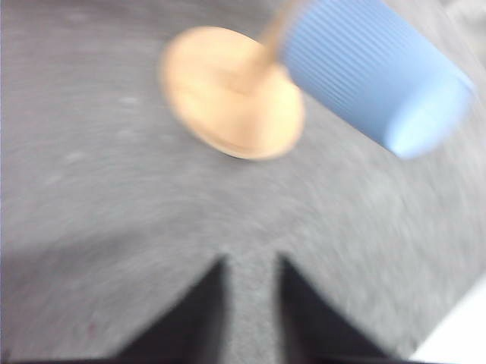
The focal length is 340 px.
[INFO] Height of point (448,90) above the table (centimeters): 17.0
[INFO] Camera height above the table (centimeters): 24.5
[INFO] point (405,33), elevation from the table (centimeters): 17.2
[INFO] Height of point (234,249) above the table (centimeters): 0.0
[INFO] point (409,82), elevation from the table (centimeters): 16.5
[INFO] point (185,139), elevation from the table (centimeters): 0.0
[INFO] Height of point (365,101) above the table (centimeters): 14.5
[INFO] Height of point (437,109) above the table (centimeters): 15.9
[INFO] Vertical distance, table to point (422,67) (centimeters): 17.1
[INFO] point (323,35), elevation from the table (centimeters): 14.9
